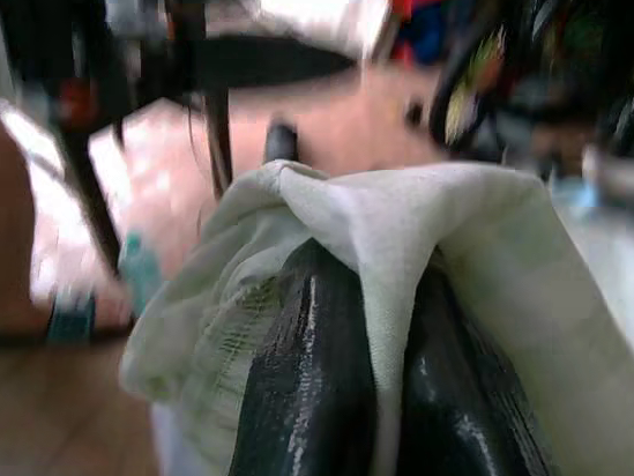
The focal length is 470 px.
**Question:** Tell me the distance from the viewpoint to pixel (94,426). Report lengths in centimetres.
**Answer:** about 85.5 cm

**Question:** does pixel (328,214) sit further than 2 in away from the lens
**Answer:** yep

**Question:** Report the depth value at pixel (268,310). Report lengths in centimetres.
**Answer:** about 10.7 cm

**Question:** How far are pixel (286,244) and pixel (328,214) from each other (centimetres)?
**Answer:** about 3.5 cm

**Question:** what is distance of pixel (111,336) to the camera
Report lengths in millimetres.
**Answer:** about 880 mm

